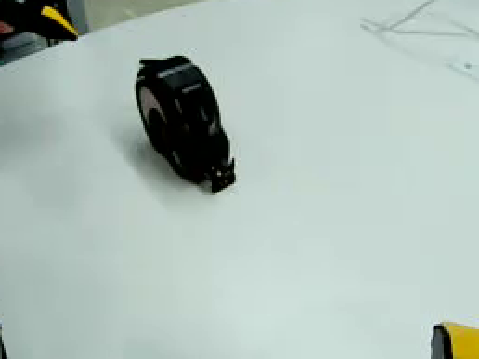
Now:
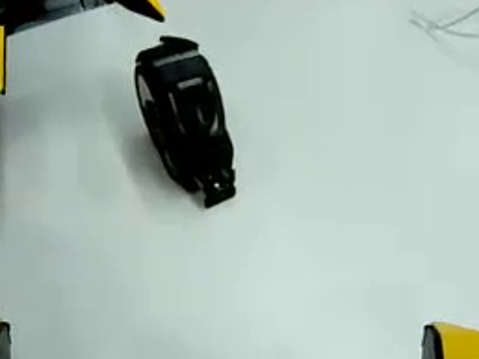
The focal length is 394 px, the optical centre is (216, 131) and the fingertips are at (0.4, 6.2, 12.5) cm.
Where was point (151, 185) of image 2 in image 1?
[159, 181]
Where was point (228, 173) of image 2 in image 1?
[228, 162]
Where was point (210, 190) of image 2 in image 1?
[214, 178]
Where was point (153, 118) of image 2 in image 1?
[157, 123]
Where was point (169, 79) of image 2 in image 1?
[174, 86]
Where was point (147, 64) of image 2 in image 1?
[151, 76]
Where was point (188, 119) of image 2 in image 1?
[192, 119]
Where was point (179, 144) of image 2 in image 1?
[185, 141]
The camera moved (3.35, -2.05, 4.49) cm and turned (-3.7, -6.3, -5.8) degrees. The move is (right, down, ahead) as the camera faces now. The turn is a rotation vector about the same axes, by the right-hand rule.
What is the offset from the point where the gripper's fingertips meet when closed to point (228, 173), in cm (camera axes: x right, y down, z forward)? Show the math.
Match in image 1: (228, 162)
Lens distortion: small
Corrected for the turn = (228, 162) rotated by (3.7, 6.3, 5.8) degrees = (270, 140)
Shift in x = 270 - 228 = 42 px
Pixels from centre = 270 - 216 = 54 px
Depth = (focal length · move right - pixels from centre · move ahead) / shift = (394 · 3.35 - 54 · 4.49) / 42 = (1319.9 - 242.46) / 42 = 1077.44 / 42 = 25.7 cm
Right of the camera = (x - centre x) · depth / focal length = (228 - 216) · 25.7 / 394 = 0.8 cm
Down from the camera = (y - centre y) · depth / focal length = (173 - 131) · 25.7 / 394 = 2.7 cm
From the fingertips = (right, down, depth) - fingertips = (0.8, 2.7, 25.7) - (0.4, 6.2, 12.5) = (0.4, -3.5, 13.2) cm
Would the fingertips close on that exact spot? no
